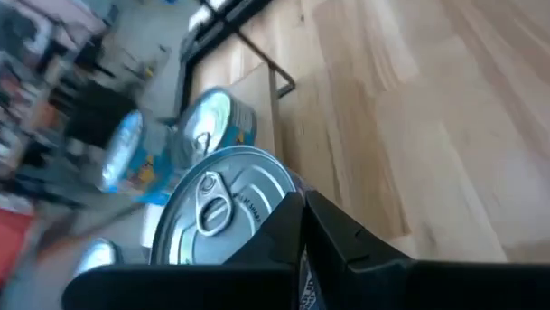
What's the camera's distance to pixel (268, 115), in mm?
266 mm
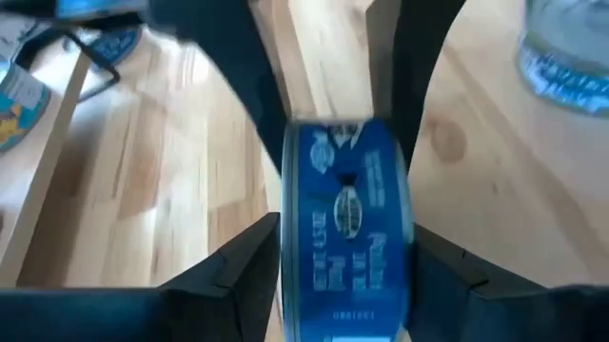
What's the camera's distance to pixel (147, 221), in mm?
219 mm
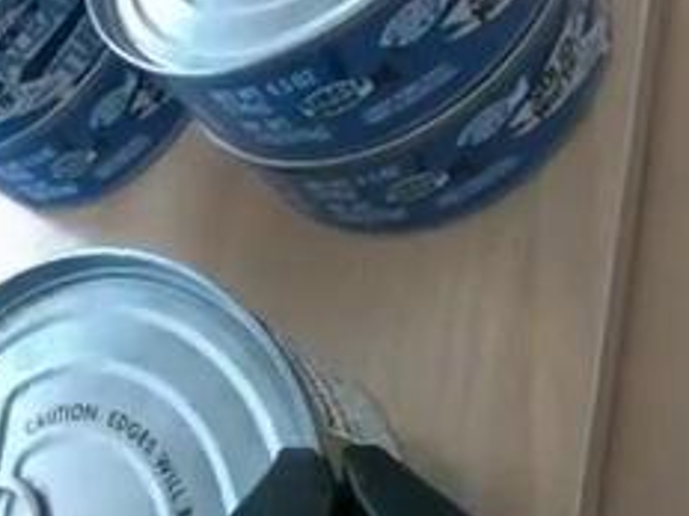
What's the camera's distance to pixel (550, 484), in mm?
167 mm
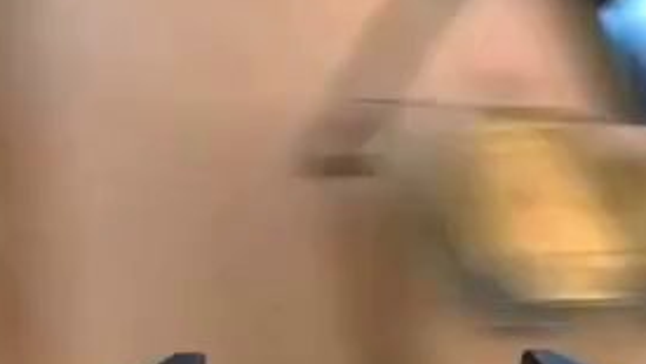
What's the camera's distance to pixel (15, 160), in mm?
292 mm
